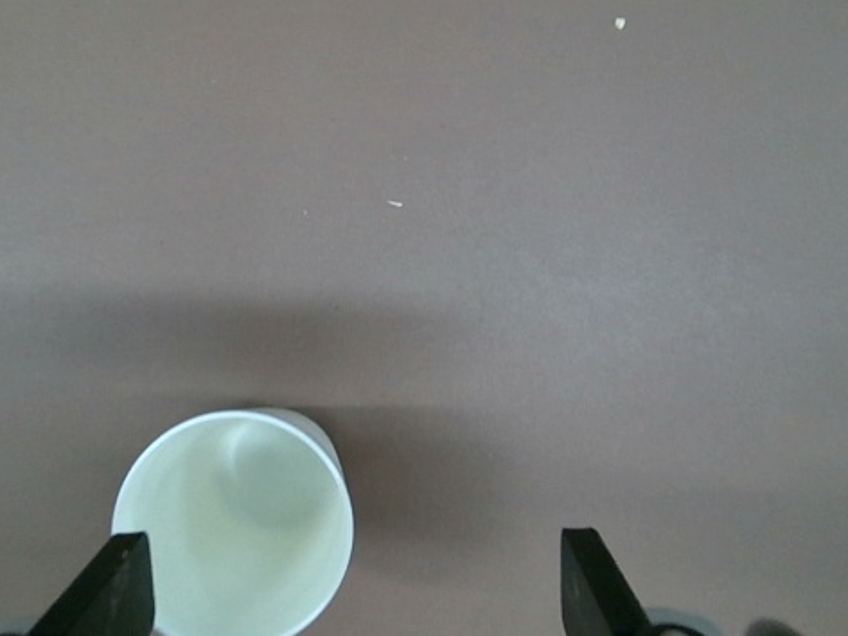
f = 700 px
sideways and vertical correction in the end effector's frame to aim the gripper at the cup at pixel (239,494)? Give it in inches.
2.3 left, then 1.8 down
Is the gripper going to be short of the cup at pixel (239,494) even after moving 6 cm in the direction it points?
Yes.
